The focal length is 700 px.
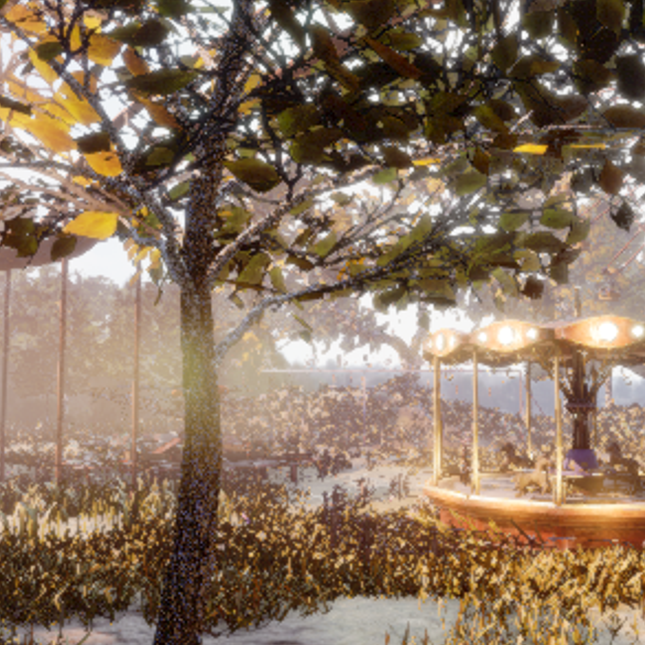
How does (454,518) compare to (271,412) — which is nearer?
(454,518)

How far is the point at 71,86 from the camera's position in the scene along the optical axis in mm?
2244

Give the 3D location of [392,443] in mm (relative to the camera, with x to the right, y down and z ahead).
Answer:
(5648, 9556, 54198)

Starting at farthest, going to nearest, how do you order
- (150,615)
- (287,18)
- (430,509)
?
1. (430,509)
2. (150,615)
3. (287,18)

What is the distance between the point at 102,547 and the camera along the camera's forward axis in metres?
12.8

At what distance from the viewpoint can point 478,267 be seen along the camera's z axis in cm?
438

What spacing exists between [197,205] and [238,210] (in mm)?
2245

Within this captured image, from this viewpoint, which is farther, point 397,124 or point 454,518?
point 454,518

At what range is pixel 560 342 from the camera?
14.4m

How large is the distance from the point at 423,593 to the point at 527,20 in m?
6.65

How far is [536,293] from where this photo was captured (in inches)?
177

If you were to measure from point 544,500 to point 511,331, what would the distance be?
3.93m

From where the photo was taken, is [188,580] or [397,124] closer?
[397,124]

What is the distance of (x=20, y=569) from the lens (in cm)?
929

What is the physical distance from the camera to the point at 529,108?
2851 millimetres

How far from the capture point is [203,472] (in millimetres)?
3487

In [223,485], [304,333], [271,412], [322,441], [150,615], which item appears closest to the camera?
[304,333]

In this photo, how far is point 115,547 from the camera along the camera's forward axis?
42.2 feet

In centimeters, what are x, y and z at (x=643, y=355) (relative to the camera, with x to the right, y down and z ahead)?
(879, 94, 1861)

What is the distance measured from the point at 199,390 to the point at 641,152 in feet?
8.21

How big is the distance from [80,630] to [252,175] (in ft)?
18.1

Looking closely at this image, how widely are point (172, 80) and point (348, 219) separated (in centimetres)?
5883

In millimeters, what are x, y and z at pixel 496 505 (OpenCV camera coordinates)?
(3699, 3876, 14452)
